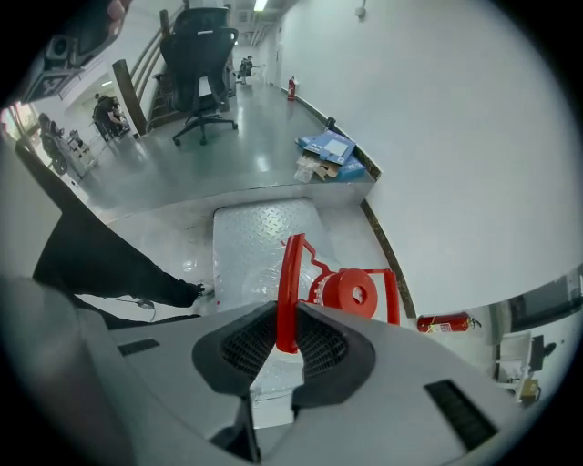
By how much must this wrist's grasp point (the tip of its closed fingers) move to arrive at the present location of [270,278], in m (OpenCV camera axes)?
(-0.088, 0.159, 0.530)

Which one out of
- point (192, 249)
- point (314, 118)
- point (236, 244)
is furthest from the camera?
point (314, 118)

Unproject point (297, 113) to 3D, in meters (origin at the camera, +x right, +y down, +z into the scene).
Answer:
(0.101, -1.681, 1.541)

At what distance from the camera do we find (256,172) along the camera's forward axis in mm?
843

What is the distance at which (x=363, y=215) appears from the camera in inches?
45.26

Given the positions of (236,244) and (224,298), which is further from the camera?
(236,244)

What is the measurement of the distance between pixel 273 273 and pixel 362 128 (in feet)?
4.425

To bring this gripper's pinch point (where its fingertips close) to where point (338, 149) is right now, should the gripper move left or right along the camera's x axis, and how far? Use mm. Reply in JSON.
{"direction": "right", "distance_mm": 370}

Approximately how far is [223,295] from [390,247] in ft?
3.801

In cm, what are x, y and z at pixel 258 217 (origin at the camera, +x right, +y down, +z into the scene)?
(-18.7, -9.8, 79.2)

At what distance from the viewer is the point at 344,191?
98.6 cm

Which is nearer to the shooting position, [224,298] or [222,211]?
[224,298]

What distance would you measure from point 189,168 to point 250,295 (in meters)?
0.967

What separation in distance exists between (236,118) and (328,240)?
1754mm

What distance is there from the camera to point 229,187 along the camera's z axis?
2.497ft

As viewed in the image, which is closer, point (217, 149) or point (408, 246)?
point (408, 246)

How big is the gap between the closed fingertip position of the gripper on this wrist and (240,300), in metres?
0.572

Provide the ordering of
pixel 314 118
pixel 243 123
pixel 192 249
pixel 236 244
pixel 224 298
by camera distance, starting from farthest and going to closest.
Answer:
pixel 314 118
pixel 243 123
pixel 192 249
pixel 236 244
pixel 224 298

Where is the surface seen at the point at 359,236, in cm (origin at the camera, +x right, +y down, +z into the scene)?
(55.8, 1.2, 104.3)

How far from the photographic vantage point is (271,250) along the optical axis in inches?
27.81

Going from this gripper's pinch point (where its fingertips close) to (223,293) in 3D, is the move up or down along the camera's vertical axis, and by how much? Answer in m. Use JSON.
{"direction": "down", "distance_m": 0.222}

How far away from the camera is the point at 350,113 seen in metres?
1.000

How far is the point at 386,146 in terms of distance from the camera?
0.783 meters

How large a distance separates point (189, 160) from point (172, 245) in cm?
66.9

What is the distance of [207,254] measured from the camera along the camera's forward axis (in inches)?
33.17

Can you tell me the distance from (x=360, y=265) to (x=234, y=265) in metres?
0.838

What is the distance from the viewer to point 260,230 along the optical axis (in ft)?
2.471
